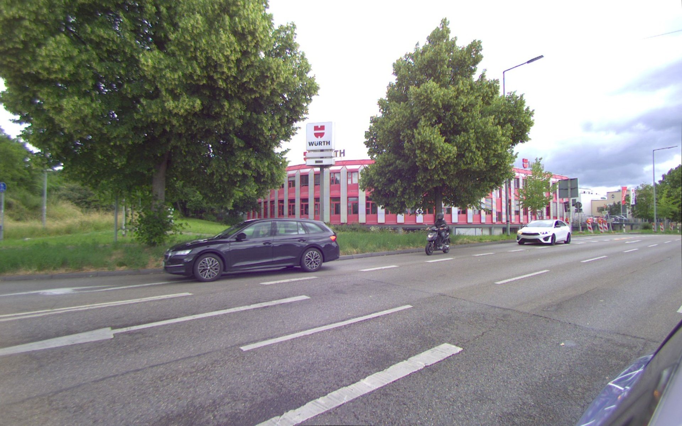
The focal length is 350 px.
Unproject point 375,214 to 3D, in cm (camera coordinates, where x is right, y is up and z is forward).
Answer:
(443, -61, 3945)

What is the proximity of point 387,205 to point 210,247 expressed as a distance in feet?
41.1

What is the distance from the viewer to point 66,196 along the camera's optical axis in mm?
32838

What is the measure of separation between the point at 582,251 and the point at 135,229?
17.1m

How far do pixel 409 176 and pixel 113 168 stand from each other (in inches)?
526

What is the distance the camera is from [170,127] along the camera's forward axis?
32.7 ft

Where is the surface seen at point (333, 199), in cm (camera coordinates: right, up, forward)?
(-42, 105, 4155)

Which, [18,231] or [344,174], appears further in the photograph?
[344,174]

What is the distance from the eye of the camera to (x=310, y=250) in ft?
31.1

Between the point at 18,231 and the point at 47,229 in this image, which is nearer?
the point at 18,231

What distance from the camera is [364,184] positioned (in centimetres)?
2095

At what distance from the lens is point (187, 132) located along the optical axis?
10.6 m

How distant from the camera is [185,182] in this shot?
13.2 m

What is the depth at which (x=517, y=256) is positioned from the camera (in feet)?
40.3

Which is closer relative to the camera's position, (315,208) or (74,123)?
(74,123)

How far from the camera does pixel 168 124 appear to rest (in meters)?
9.58

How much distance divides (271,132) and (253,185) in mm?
1966

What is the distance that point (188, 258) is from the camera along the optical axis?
8.11m

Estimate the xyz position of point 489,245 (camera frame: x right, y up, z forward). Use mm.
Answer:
(7916, -1822, 18260)

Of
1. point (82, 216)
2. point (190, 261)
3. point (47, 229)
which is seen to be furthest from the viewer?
point (82, 216)

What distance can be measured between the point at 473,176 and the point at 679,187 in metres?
56.7

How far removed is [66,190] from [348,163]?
27928 millimetres

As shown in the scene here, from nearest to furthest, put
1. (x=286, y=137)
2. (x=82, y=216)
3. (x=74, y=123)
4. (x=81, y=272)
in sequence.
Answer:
(x=74, y=123), (x=81, y=272), (x=286, y=137), (x=82, y=216)
